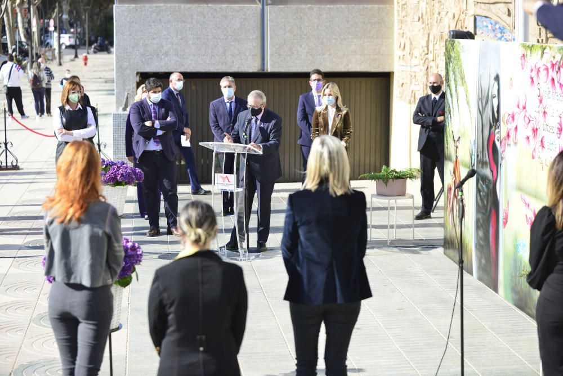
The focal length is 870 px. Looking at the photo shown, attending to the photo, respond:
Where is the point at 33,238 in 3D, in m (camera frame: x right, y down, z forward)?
(-3.23, 0.66, 11.28)

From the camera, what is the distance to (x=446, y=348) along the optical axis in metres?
7.20

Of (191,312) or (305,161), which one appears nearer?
(191,312)

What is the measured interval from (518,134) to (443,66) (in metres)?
6.14

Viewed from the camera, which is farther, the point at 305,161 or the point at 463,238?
the point at 305,161

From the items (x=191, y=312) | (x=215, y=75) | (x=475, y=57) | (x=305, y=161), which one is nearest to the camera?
(x=191, y=312)

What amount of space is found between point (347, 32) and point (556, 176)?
11.0 metres

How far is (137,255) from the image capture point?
5801mm

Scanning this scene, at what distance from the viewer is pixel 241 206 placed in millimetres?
10055

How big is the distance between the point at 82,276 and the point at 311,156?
58.5 inches

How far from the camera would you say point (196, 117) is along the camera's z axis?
51.5 ft

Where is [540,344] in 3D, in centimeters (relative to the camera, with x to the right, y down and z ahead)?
(154, 93, 517)

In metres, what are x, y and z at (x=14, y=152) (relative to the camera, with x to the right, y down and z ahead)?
(-6.11, -0.81, 19.84)

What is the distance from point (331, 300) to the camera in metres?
5.07

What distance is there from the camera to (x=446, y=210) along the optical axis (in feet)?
33.4

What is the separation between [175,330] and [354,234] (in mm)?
1362

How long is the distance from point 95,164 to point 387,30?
11549 mm

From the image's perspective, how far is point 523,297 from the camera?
8.02 m

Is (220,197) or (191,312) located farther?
(220,197)

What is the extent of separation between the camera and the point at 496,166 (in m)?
8.52

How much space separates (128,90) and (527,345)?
993 centimetres

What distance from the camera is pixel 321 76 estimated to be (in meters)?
12.7

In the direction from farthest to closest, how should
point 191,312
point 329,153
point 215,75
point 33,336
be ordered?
point 215,75 > point 33,336 > point 329,153 > point 191,312
